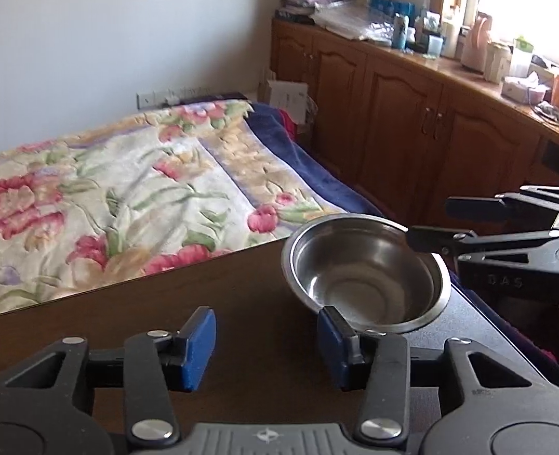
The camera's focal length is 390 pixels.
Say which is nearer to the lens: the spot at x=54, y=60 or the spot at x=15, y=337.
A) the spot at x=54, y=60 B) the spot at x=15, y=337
B
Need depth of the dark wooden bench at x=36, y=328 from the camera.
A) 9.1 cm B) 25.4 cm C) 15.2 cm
B
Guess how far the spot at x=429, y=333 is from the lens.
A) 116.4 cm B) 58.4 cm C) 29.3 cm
C
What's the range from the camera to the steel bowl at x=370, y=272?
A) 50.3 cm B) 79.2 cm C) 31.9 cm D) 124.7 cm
C
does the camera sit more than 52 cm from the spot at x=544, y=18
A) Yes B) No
A
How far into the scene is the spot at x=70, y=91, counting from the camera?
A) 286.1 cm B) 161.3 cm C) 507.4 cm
B
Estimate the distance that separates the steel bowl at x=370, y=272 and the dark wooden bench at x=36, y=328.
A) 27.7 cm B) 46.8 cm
A
